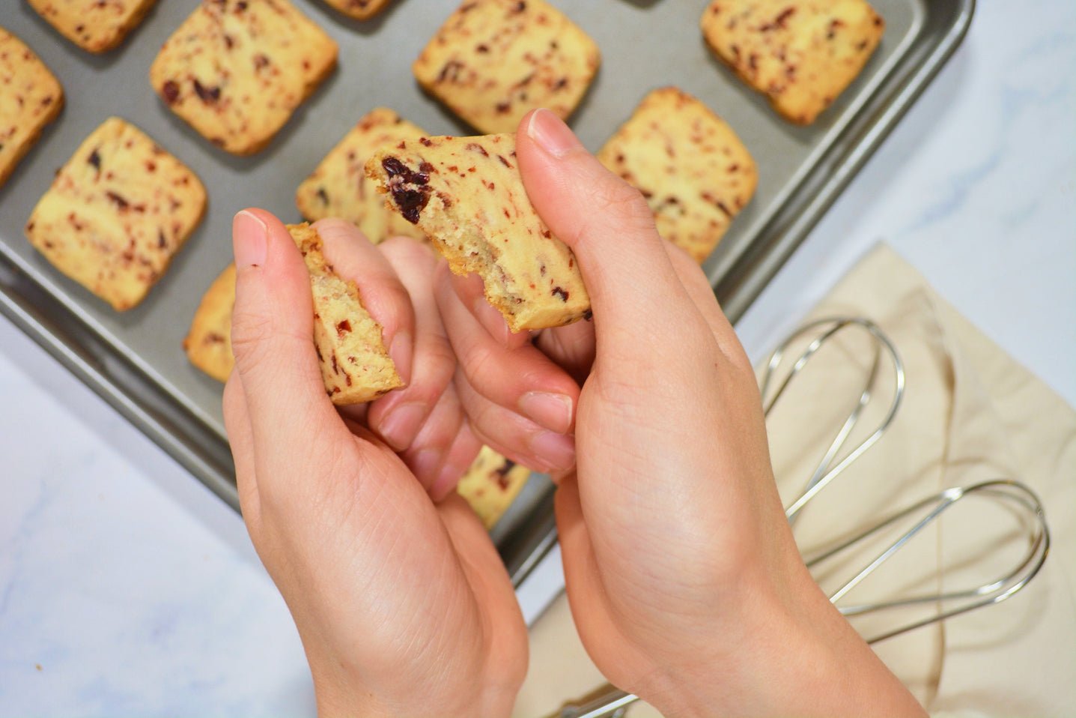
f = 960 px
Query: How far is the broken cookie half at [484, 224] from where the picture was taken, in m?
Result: roughly 0.191 m
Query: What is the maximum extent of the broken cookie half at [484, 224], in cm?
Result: roughly 5.0 cm
